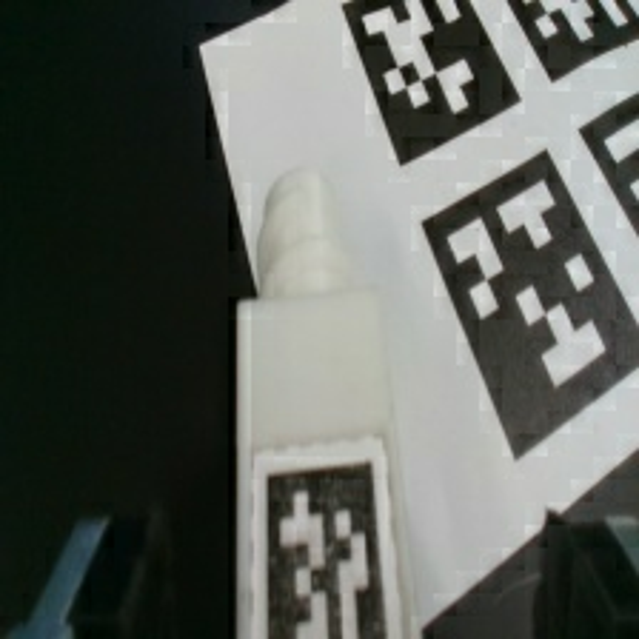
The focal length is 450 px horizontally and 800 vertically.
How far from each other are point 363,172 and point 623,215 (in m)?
0.082

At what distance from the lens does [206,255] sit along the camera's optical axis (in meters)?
0.136

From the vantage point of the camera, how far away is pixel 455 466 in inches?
4.54

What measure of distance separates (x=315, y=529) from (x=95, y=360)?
8.1cm

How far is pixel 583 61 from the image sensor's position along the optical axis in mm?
165

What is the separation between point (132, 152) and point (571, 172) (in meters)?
0.144

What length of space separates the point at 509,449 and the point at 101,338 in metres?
0.112

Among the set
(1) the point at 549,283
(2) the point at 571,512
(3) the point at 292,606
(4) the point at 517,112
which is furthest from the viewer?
(4) the point at 517,112

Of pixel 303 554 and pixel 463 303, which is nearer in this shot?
pixel 303 554

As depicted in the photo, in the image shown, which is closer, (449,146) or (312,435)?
(312,435)

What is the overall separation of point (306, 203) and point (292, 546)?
0.049m

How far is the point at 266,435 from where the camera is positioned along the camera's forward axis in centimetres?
7.8

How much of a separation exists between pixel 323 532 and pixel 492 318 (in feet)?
0.254

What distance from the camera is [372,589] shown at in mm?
70

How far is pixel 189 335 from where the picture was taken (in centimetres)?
12.7

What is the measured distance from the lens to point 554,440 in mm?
118

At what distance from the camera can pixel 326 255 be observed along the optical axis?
0.100m

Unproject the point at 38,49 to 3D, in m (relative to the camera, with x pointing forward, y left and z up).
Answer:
(0.165, 0.105, 0.055)

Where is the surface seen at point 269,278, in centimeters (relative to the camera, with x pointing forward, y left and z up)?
(10.2, 1.2, 0.5)

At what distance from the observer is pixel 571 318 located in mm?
130

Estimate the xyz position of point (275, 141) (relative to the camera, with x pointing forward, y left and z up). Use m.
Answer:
(0.151, 0.016, 0.033)

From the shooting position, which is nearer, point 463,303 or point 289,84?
point 463,303

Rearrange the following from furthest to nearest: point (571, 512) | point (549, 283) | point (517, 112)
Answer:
point (517, 112), point (549, 283), point (571, 512)
